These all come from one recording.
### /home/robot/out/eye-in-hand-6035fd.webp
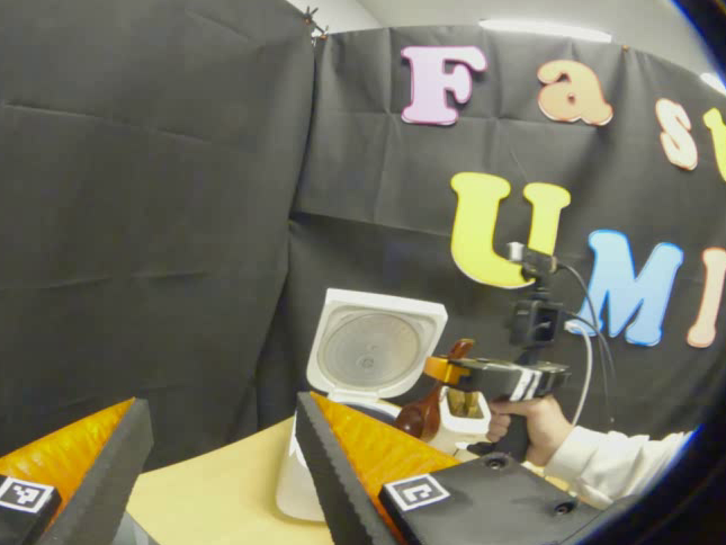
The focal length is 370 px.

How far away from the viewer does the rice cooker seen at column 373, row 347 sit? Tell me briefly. 29.8 inches from the camera.
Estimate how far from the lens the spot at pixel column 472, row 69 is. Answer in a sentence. It's roughly 40.6 inches from the lens.
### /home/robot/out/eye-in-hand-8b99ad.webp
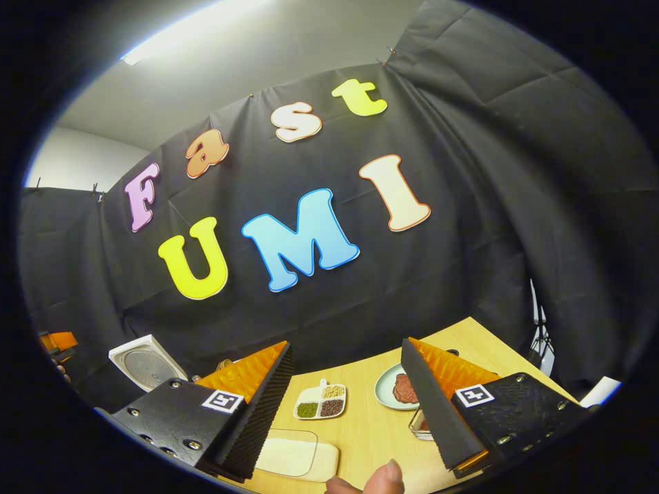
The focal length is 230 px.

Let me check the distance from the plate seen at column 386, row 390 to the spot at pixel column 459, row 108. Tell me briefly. Roughly 41.8 inches in a straight line.
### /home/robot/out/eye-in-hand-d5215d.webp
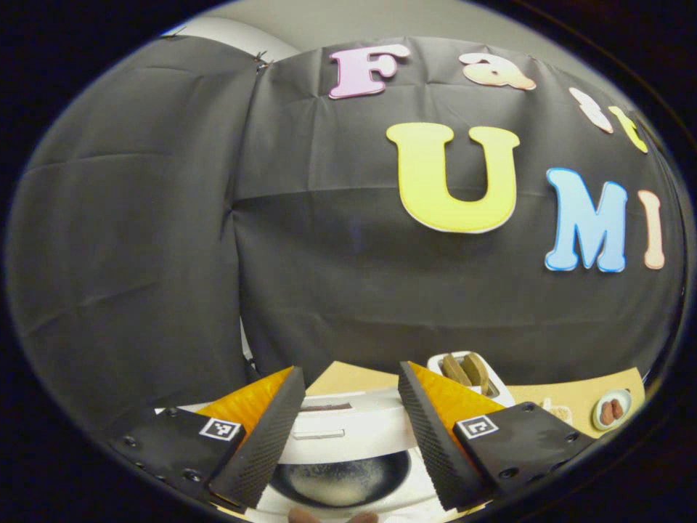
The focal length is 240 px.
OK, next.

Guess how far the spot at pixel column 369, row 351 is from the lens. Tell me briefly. Looks like 26.5 inches.
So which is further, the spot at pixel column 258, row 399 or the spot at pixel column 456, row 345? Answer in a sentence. It would be the spot at pixel column 456, row 345.
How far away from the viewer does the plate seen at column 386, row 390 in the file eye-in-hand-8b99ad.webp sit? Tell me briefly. Depth: 17.4 inches.
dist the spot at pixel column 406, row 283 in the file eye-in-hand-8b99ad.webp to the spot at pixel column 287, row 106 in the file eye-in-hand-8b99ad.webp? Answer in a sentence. I get 37.3 inches.
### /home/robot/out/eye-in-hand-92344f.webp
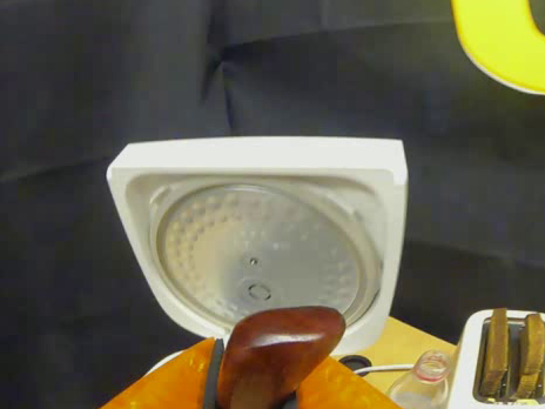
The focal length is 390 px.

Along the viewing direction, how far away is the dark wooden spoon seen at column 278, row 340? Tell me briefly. 3.5 inches from the camera.
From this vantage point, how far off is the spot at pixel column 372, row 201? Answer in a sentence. It's about 9.9 inches away.
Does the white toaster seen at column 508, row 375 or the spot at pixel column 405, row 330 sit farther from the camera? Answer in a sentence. The more distant is the spot at pixel column 405, row 330.
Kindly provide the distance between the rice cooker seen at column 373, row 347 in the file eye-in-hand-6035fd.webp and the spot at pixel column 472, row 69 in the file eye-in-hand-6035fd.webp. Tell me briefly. roughly 41.4 inches
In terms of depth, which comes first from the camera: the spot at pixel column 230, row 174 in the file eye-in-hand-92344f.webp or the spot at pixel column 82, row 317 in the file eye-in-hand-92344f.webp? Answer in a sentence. The spot at pixel column 230, row 174 in the file eye-in-hand-92344f.webp is closer.
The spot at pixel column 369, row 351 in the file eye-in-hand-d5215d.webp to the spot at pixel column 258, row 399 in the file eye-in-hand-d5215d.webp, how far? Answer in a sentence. My estimate is 24.9 inches.
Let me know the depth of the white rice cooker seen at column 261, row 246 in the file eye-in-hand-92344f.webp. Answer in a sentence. I'd estimate 12.0 inches.
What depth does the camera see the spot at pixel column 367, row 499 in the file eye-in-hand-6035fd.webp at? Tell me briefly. Around 3.3 inches.
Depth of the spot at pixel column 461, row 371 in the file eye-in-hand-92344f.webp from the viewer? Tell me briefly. About 12.1 inches.
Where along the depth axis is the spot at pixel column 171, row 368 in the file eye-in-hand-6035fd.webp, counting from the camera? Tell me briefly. Close to 34.4 inches.
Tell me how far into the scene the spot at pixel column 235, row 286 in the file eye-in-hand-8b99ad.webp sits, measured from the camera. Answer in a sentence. The spot at pixel column 235, row 286 in the file eye-in-hand-8b99ad.webp sits about 29.1 inches away.
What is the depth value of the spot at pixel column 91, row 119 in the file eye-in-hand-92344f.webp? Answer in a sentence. It's roughly 29.5 inches from the lens.
